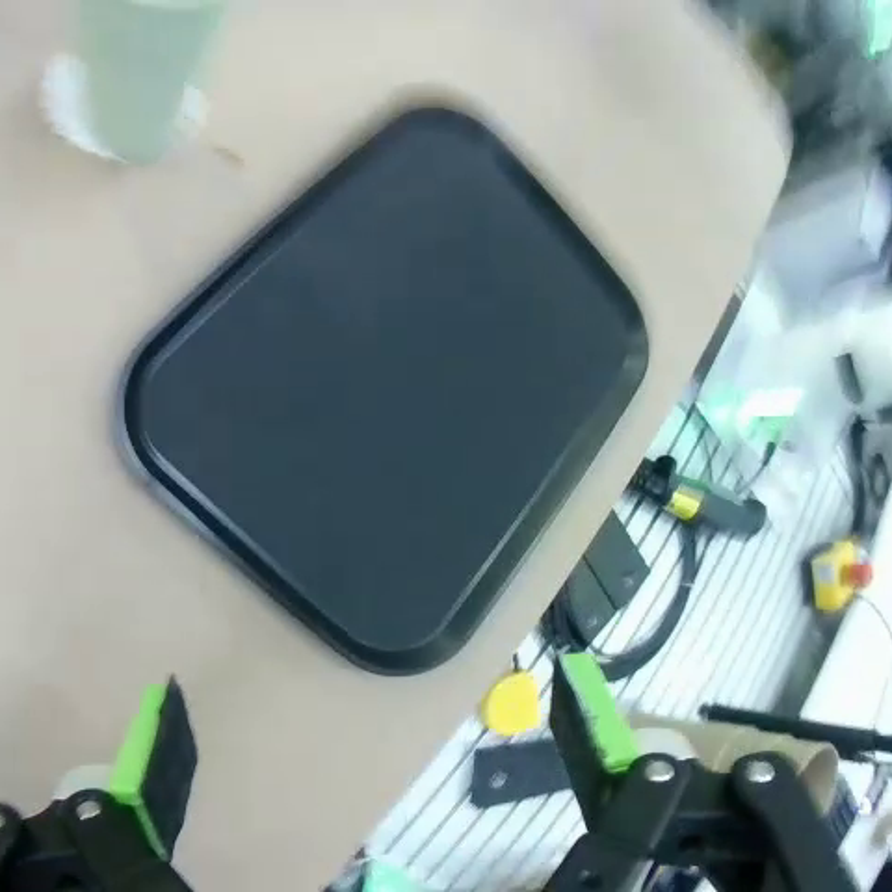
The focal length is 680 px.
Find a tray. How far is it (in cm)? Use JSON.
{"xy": [387, 381], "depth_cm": 41.1}
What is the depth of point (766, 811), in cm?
8.0
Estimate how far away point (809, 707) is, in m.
0.714
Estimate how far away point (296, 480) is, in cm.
38.4
